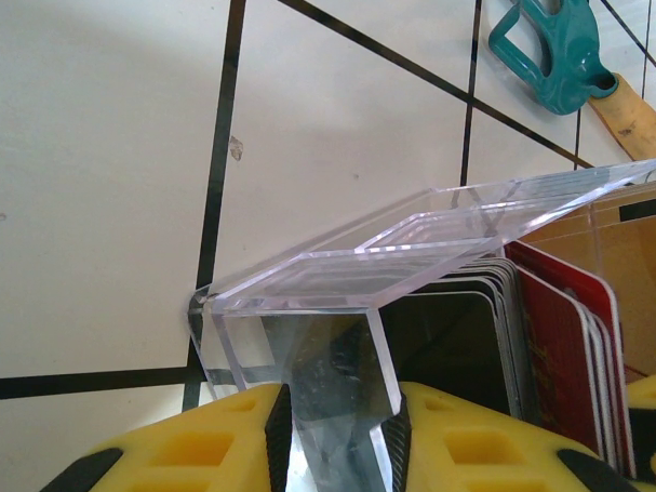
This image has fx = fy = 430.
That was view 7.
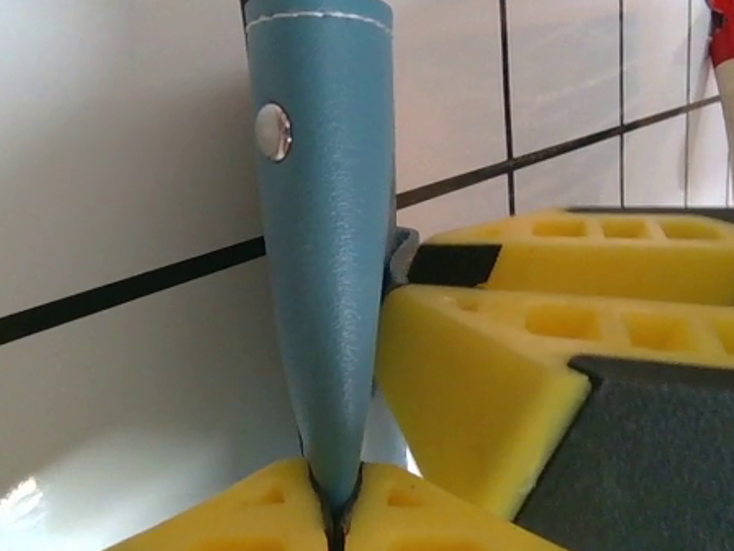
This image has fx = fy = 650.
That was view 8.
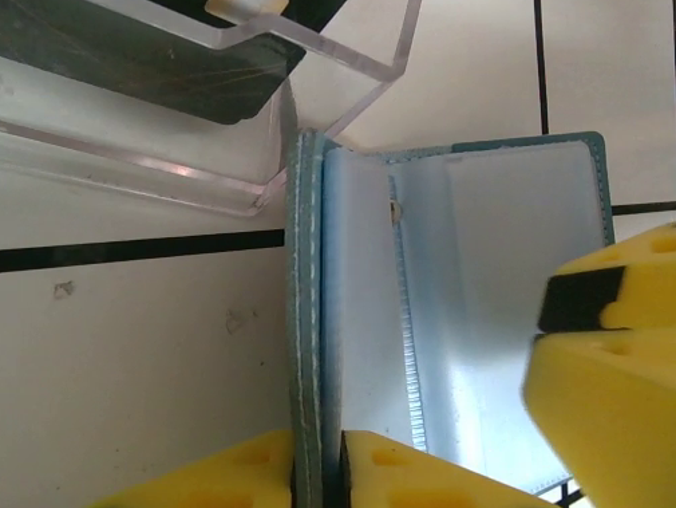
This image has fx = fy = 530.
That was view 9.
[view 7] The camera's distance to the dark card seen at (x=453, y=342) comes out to 8.4 centimetres.
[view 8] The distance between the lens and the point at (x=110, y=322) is 10.5 centimetres.
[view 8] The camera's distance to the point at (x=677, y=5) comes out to 32.1 centimetres.
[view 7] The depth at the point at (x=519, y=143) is 19.2 centimetres.
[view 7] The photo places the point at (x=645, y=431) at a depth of 8.5 centimetres.
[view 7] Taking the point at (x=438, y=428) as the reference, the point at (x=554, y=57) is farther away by 12.7 centimetres.
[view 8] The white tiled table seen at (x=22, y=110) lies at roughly 9.0 centimetres from the camera.
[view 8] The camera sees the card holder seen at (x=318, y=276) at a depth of 7.5 centimetres.
